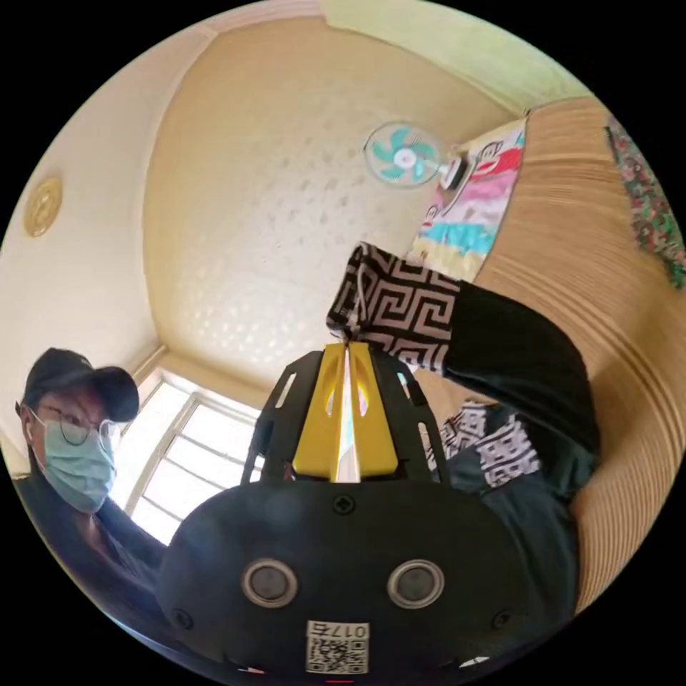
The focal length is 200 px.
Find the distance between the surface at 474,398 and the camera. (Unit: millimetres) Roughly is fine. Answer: 429 mm
